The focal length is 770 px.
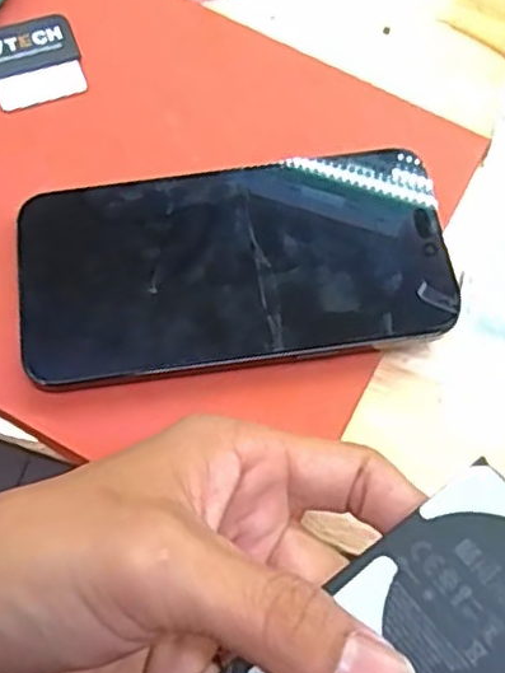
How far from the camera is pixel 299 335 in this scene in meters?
0.277

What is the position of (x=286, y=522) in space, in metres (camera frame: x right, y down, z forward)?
(0.010, 0.052, 0.221)

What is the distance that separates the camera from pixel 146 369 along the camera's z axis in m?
0.274

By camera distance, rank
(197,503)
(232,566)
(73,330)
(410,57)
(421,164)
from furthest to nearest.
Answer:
(410,57)
(421,164)
(73,330)
(197,503)
(232,566)

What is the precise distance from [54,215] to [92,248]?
0.021 meters

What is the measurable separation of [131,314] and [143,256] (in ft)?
0.080

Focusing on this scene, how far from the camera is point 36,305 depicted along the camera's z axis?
0.281 metres

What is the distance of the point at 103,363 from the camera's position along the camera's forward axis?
0.273 meters

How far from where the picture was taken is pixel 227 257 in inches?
11.20

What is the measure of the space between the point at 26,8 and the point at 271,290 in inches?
6.70

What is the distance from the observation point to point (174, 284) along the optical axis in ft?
0.920

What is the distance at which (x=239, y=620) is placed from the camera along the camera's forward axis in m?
0.172

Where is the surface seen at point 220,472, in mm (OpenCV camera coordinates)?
(-8, 36, 206)

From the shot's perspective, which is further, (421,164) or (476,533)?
(421,164)

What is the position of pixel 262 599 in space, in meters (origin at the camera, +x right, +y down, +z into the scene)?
(0.002, 0.057, 0.173)

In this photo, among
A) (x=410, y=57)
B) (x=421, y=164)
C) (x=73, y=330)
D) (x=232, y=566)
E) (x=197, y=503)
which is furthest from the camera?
(x=410, y=57)

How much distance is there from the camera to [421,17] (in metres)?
0.349

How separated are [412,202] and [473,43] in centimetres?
9.8

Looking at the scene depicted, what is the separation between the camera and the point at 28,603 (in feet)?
0.572

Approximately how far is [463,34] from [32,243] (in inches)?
8.48

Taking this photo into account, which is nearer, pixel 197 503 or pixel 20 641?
pixel 20 641

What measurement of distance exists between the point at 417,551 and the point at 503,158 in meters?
0.187

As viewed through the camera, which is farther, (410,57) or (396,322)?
(410,57)
